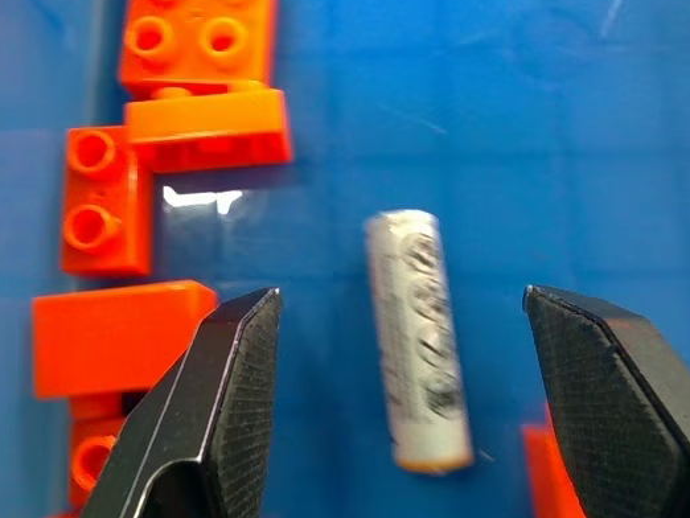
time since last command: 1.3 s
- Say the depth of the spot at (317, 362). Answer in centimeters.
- 12.1 centimetres
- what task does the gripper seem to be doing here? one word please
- picking
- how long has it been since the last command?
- it's been 1.3 s since the last command.
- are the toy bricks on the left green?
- no, they're orange
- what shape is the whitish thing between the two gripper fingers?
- it's a slim cylinder.
